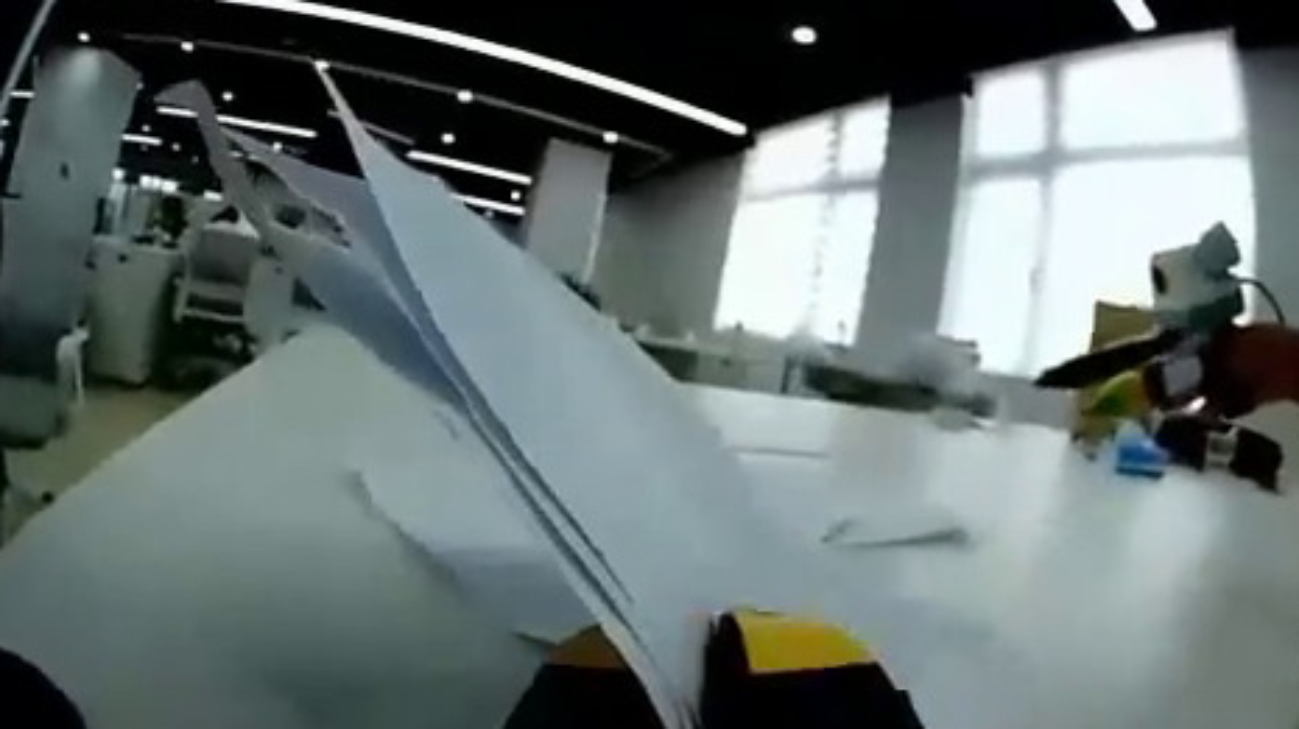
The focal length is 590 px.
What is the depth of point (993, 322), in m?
2.794
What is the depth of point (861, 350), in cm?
353.5
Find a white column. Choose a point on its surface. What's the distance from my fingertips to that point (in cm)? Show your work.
Where the fingertips would meet: at (687, 560), depth ~ 12.4 cm
White column: at (568, 199), depth ~ 596.6 cm
Ahead = object depth - fingertip depth = 596.6 - 12.4 = 584.2 cm
Right of the fingertips ~ -137.1 cm
Down from the fingertips ~ -145.7 cm
Distance = sqrt(ahead**2 + right**2 + down**2) = sqrt(584.2**2 + (-137.1)**2 + (-145.7)**2) = 617.5 cm
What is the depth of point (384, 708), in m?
0.122
